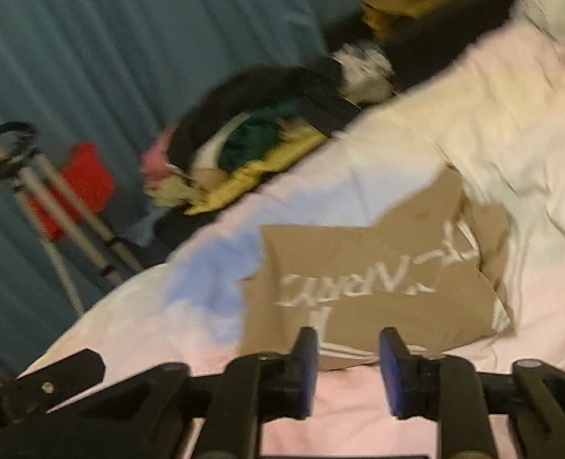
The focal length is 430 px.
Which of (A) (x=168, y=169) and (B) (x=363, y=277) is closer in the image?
(B) (x=363, y=277)

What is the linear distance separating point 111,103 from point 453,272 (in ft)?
5.398

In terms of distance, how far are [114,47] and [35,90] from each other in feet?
1.224

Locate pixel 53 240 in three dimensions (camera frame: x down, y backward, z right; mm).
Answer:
(37, -1315, -769)

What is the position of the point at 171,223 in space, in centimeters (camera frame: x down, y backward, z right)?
(-1.9, -147.6, -38.2)

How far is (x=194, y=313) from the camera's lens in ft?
1.990

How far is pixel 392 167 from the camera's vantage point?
0.602 metres

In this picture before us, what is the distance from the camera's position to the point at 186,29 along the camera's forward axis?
5.247ft

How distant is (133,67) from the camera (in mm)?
1622

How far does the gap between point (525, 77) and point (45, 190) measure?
127.9cm

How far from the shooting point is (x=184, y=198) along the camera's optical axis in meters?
1.495

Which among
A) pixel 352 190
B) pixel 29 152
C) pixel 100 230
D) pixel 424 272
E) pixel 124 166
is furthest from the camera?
pixel 124 166

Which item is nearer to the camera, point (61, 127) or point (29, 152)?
point (29, 152)

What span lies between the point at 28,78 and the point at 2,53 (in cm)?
17.6

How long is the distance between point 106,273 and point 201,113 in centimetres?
60.2

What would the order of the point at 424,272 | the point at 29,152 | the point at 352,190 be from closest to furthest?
the point at 424,272 < the point at 352,190 < the point at 29,152

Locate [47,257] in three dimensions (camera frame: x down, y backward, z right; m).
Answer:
(0.129, -1.831, -1.106)

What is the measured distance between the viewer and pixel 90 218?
134.5 cm

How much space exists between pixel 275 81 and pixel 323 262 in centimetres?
104.2

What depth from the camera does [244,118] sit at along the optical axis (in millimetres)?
1347

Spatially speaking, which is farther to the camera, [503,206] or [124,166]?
[124,166]

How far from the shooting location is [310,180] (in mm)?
702

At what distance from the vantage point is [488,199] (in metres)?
0.446
